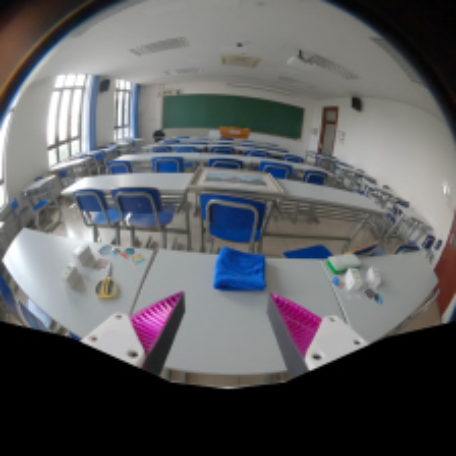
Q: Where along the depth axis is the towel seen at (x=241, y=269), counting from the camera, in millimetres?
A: 525
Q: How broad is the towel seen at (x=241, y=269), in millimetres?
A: 149
